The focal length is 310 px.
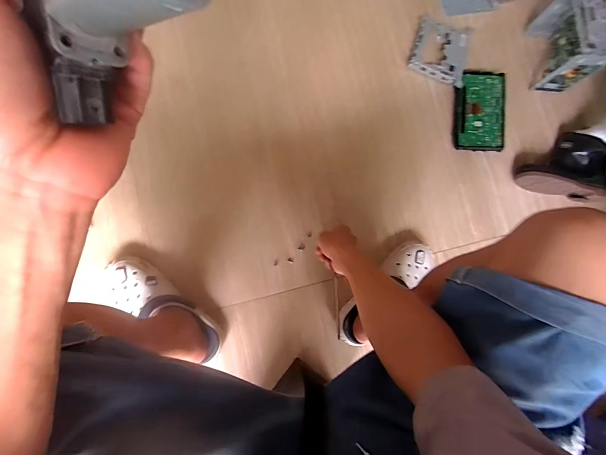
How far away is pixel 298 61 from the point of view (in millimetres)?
749

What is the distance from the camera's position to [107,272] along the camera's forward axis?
60.0 cm

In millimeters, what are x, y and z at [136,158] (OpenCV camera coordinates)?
(-366, -151, 670)

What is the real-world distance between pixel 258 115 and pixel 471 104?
0.532m

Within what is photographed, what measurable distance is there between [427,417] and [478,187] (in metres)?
0.683

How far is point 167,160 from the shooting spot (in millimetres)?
674

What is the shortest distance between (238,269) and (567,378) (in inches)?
22.10

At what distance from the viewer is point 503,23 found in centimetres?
81.0

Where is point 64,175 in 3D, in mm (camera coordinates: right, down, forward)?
(-109, -24, 140)

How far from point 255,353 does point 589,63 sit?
97.5 centimetres

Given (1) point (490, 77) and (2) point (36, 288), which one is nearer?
(2) point (36, 288)

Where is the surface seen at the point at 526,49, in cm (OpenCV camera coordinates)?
(59.0, -47.0, 80.8)

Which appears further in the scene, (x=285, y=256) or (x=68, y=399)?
(x=285, y=256)

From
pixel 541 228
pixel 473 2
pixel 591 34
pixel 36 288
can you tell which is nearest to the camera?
pixel 36 288

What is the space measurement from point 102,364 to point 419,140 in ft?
2.498

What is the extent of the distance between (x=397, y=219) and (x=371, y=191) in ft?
0.306

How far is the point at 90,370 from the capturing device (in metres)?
0.244

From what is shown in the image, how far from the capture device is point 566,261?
0.288 meters

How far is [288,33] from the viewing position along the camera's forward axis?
0.754 m

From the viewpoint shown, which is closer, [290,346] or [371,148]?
[290,346]

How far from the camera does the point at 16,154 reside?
126 mm

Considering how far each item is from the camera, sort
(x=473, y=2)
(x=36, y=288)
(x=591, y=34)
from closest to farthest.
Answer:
(x=36, y=288) → (x=591, y=34) → (x=473, y=2)

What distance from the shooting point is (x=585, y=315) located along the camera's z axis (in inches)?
10.54
